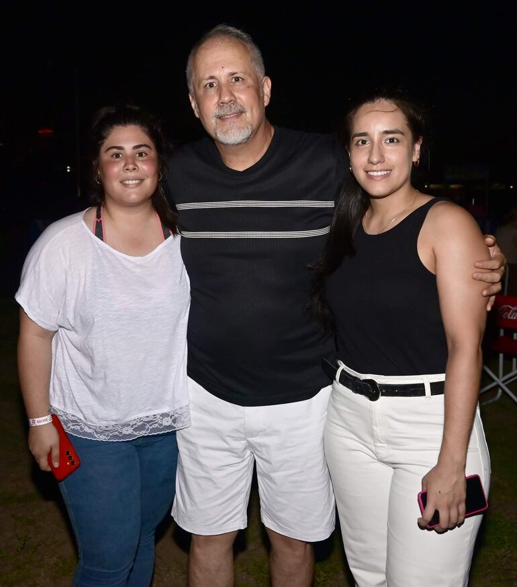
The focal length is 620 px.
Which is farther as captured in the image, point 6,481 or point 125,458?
point 6,481

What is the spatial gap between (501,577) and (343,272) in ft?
7.13

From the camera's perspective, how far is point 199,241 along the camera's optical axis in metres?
2.64

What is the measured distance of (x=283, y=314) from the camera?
2598 millimetres

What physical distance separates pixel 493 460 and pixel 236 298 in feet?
10.4

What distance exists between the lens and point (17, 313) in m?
9.52

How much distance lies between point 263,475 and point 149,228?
1.22 m

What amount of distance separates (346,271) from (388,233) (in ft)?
0.75

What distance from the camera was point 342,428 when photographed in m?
2.33

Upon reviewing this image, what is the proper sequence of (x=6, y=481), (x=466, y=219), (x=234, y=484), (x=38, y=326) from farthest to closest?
(x=6, y=481) > (x=234, y=484) > (x=38, y=326) > (x=466, y=219)

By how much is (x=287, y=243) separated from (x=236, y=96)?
67 cm

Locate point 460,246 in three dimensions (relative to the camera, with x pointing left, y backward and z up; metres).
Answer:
(-0.64, -1.96, 0.15)

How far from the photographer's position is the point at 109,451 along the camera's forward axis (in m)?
2.46

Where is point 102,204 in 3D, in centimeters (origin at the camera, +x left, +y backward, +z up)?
(64, -255, 36)

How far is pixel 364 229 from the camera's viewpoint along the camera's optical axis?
2375mm

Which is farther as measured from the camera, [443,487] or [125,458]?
[125,458]

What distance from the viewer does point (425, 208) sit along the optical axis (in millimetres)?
2117

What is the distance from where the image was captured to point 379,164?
87.4 inches

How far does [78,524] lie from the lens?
8.07ft

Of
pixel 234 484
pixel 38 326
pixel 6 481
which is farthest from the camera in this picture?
pixel 6 481

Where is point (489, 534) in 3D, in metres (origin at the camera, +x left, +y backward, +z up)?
(-1.40, -3.78, -1.47)

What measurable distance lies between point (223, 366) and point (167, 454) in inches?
19.5
